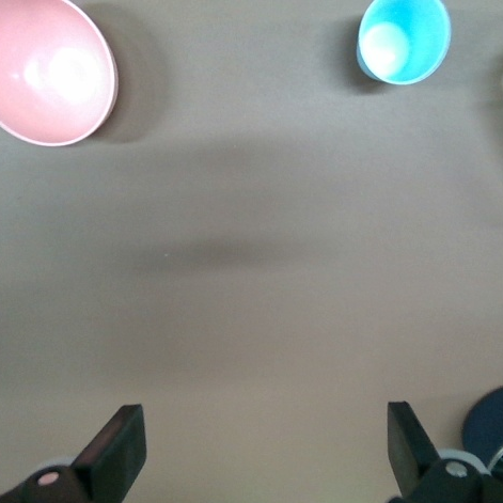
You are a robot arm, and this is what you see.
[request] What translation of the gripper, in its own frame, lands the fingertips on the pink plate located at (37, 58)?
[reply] 24.9 centimetres to the left / 23.2 centimetres up / 28.4 centimetres forward
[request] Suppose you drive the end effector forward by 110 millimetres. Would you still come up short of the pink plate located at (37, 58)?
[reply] Yes
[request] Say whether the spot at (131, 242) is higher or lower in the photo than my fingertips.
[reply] Higher
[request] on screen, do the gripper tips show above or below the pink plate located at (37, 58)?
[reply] Below
